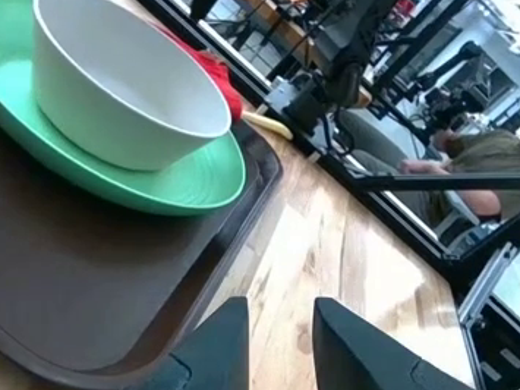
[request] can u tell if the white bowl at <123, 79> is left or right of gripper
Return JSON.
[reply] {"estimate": "left"}
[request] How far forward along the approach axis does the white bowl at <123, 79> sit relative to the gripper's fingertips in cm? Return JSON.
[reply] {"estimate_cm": 37.0}
